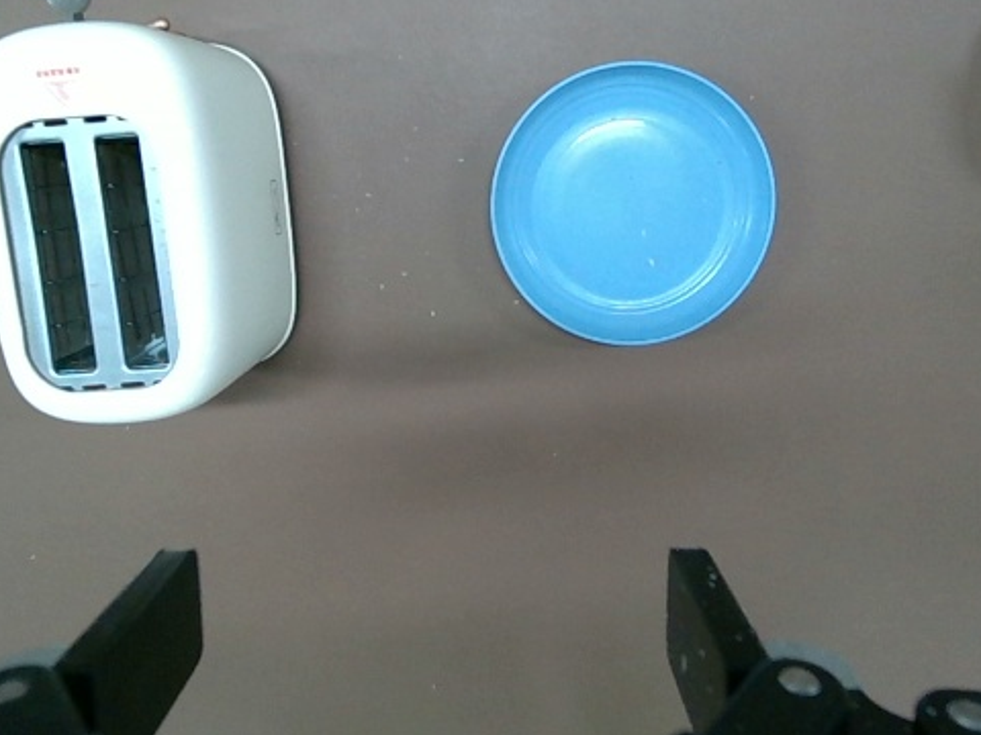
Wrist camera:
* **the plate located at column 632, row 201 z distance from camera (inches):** 22.5
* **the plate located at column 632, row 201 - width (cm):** 19.8
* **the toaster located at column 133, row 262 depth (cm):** 44.4
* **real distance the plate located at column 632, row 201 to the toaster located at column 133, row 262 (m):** 0.332
